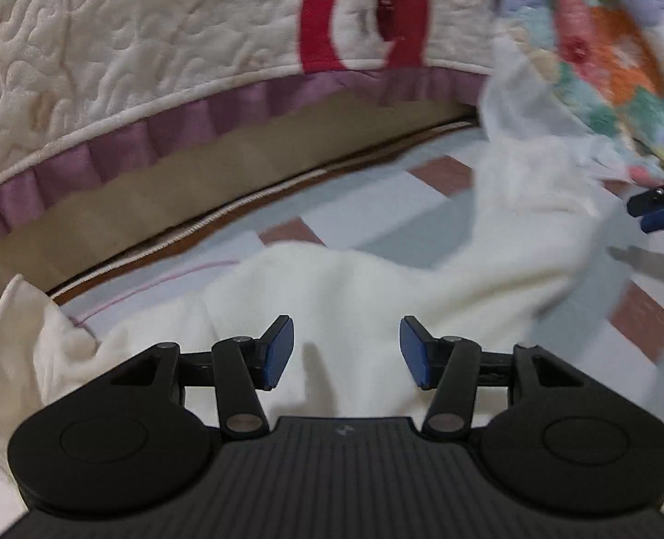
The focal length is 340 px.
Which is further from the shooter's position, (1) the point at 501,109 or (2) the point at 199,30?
(1) the point at 501,109

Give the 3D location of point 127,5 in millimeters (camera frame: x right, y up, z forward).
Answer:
(-172, 211, 180)

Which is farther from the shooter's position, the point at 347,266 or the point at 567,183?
the point at 567,183

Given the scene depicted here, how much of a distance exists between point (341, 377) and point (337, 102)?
0.294 meters

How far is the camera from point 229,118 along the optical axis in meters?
0.296

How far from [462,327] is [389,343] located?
49mm

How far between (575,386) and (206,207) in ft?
1.183

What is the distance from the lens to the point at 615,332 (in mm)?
211

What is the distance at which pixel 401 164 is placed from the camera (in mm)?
392

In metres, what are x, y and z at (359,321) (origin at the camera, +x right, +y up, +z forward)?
(0.016, -0.031, 0.205)

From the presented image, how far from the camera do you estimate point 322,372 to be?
0.632 ft

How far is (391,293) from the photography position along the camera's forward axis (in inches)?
8.25

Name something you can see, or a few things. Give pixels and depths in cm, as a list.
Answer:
- bear quilt (155, 51): 22.1 cm
- cream garment (386, 277): 21.4 cm

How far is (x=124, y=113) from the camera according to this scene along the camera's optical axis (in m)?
0.239

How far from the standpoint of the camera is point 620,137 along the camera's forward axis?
0.348m

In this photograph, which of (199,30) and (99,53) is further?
(199,30)

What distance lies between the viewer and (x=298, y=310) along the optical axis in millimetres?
212

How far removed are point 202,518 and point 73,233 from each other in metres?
0.352
